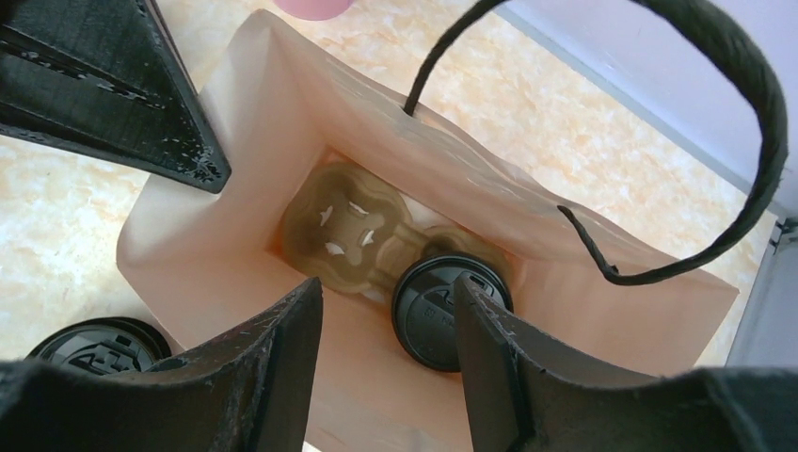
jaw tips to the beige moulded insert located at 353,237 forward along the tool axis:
16.2 centimeters
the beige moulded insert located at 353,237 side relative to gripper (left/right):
Left
